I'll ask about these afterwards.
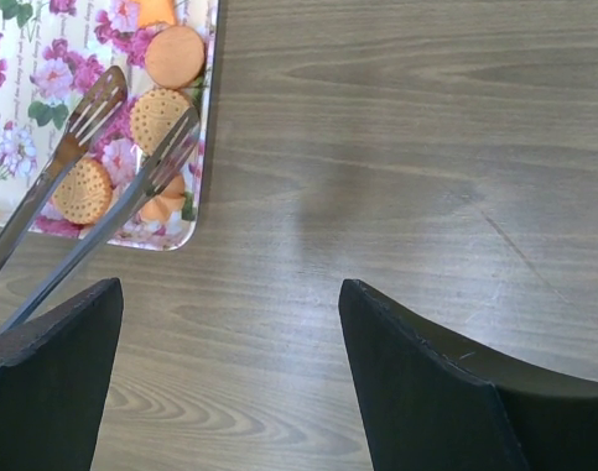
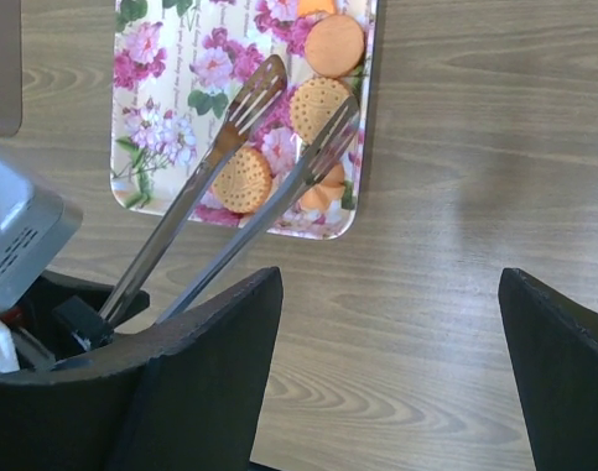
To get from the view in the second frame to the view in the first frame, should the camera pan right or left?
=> Right
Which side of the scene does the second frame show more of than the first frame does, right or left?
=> Left
